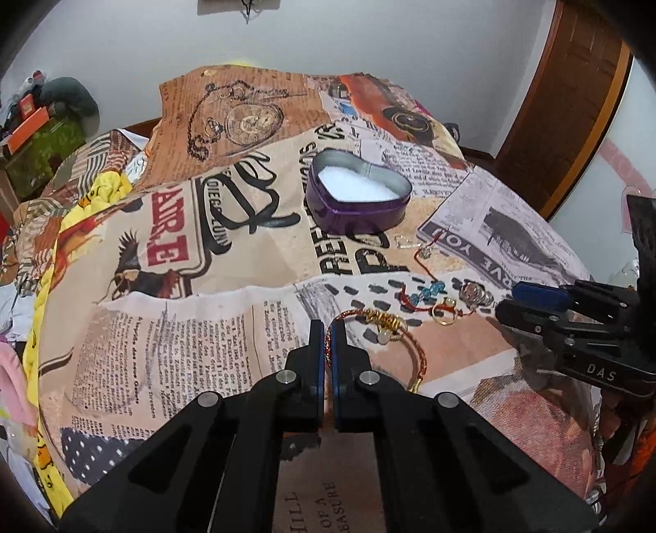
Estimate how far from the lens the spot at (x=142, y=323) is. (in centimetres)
Approximately 13.4 centimetres.
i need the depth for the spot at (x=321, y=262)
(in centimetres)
Approximately 18.4 centimetres.
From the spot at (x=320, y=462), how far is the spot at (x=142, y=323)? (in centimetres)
Approximately 14.0 centimetres.
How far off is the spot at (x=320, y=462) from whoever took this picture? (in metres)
Approximately 0.091 metres.
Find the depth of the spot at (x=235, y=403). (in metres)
Approximately 0.070 metres.
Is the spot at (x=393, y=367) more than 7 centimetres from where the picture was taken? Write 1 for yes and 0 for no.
1
